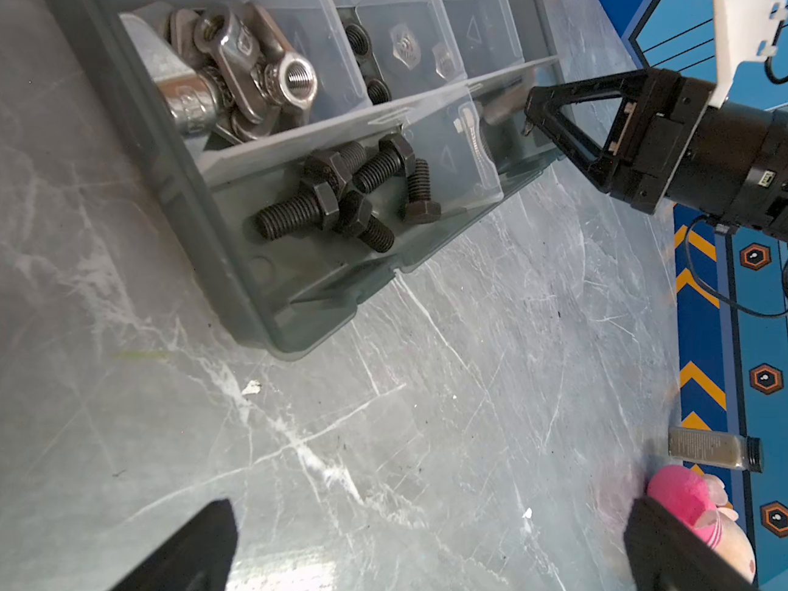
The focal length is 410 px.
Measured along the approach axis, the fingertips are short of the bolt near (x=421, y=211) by 17.0 centimeters.
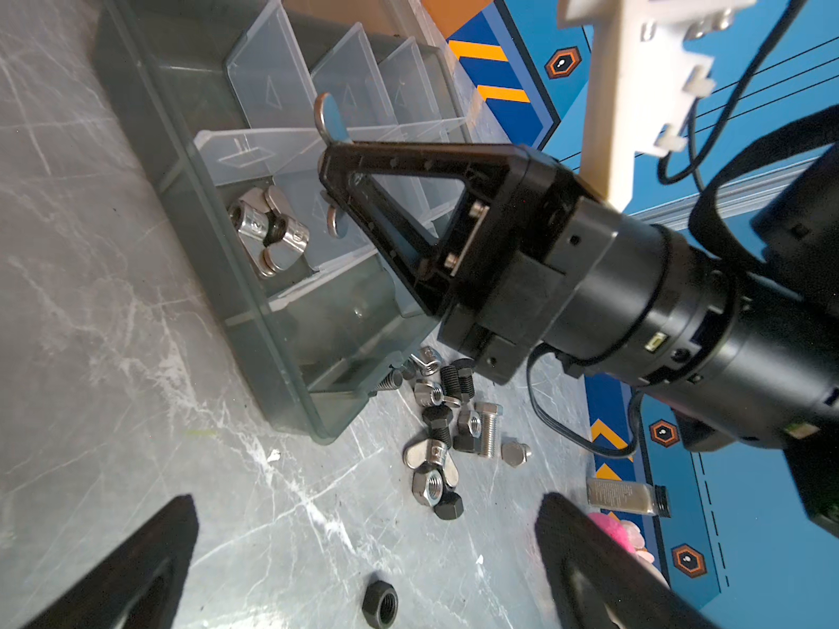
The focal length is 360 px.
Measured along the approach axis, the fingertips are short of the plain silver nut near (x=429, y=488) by 13.0 centimeters.
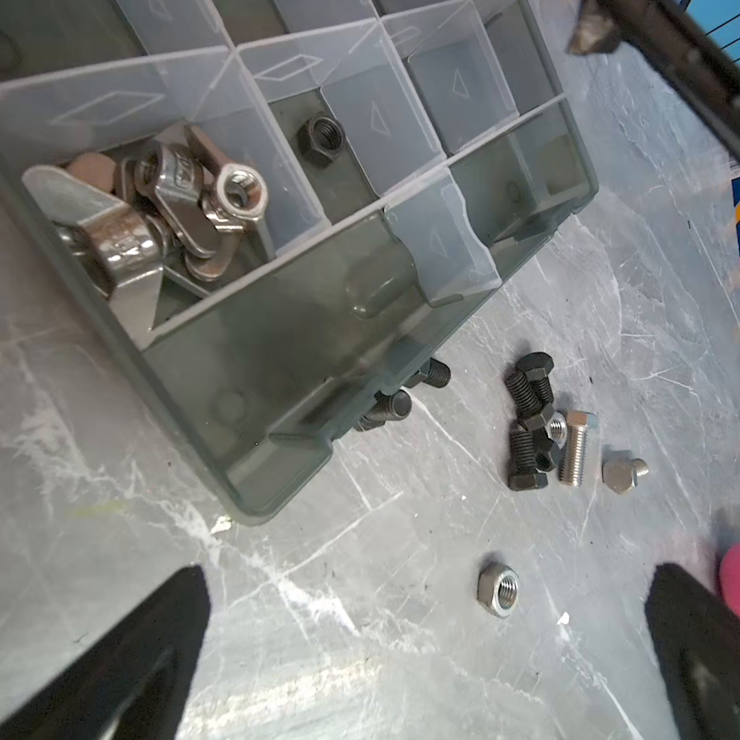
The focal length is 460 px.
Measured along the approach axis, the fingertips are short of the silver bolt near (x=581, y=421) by 20.1 centimeters.
